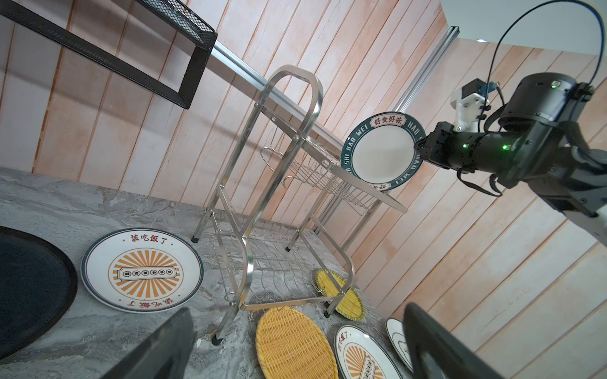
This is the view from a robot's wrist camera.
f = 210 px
Q: Along the line the hand is pointing, how far ahead of the fingertips does the woven orange plate at (294, 349) lie? No need to be exact. Answer in a sentence.
A: Projected onto the approach axis, the distance from the fingertips to the woven orange plate at (294, 349) comes to 18 centimetres.
Q: Give the up/down error between the gripper's forward axis and the woven orange plate at (294, 349), measured in the wrist camera view. No need to be exact. Answer in a sentence.
A: In the gripper's frame, the woven orange plate at (294, 349) sits relative to its pointing line, up or down, at 35 centimetres down.
